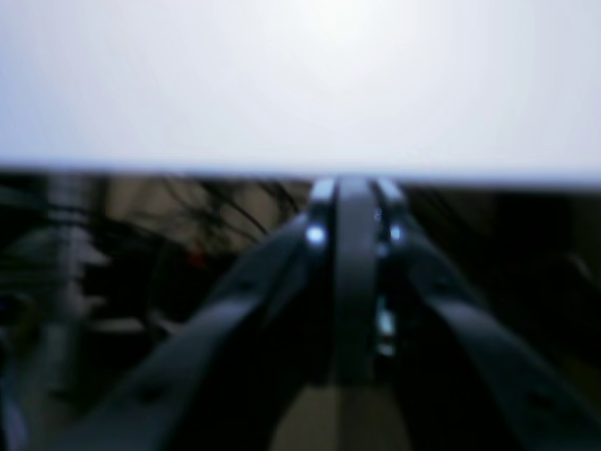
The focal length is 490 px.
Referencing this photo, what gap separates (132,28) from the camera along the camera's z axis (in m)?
0.18

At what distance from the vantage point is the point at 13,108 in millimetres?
185

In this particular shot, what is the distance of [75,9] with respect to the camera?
0.600 ft

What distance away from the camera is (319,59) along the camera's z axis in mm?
166

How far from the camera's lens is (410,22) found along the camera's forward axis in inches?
6.34

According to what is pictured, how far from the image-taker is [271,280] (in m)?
0.09

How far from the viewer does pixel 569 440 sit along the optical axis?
56mm

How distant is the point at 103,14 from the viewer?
7.12 inches

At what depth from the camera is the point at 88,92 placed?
0.591 ft
